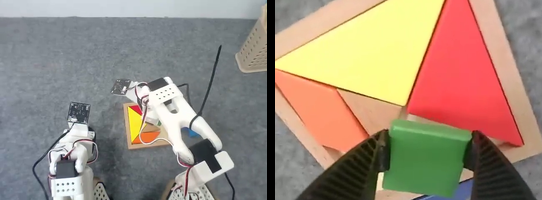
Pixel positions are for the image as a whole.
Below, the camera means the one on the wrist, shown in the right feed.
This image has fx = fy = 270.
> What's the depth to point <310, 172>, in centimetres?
Estimated at 17.4 cm.
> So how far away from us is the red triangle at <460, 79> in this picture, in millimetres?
Somewhere near 136 mm.
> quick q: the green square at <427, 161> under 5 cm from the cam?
no
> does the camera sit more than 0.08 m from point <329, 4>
yes
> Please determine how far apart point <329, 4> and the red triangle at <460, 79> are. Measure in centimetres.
Close to 7.2 cm.
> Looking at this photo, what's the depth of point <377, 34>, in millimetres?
About 123 mm from the camera.
